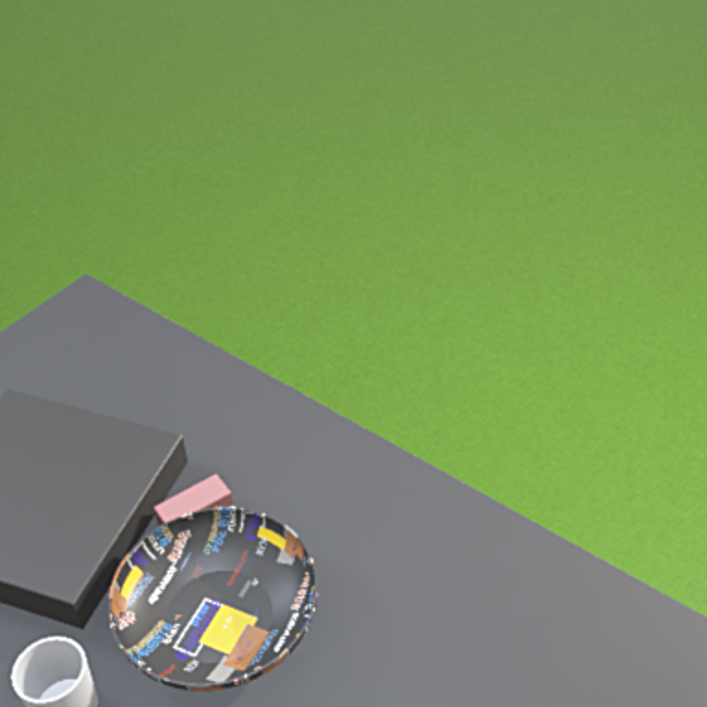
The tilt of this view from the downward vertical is 46°.
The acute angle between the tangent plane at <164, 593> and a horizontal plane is 22°.
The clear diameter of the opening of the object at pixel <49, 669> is 4 cm.
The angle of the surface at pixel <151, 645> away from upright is 63°.
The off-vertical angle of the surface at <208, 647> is 90°.
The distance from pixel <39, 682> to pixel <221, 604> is 14 cm.
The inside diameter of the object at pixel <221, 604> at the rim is 15 cm.
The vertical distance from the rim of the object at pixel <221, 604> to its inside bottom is 3 cm.
